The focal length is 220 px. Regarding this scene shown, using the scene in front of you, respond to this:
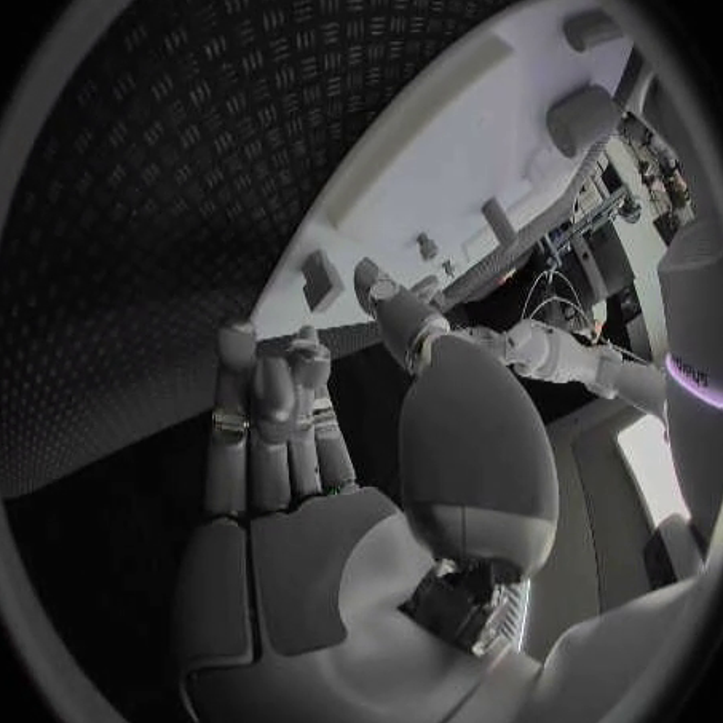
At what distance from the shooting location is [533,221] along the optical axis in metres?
0.309

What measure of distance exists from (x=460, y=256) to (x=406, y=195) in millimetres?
227

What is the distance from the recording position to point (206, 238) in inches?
2.86

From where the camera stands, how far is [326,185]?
86 mm

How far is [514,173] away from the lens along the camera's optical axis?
0.378ft

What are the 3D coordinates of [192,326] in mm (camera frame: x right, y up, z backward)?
(-103, 18, -106)

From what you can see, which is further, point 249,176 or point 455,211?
point 455,211

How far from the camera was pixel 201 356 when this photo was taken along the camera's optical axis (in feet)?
0.447

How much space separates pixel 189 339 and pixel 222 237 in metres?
0.069

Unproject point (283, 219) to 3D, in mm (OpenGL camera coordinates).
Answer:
(-37, 55, -91)

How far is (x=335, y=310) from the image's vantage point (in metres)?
0.211

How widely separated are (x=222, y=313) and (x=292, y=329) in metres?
0.078

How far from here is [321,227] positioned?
102 mm

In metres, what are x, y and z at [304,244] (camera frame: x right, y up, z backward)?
(-0.030, 0.050, -0.106)

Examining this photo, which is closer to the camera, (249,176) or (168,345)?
(249,176)

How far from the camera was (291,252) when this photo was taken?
0.346 feet

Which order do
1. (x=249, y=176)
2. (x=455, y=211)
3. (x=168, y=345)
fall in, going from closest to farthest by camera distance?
(x=249, y=176) → (x=168, y=345) → (x=455, y=211)

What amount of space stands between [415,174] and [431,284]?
0.697 feet

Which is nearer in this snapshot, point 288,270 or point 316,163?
point 316,163

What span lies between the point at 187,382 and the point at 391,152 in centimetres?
19.6

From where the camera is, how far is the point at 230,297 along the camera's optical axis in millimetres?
111

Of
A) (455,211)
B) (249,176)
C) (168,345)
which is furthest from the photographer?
(455,211)

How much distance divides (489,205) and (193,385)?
27.9 centimetres
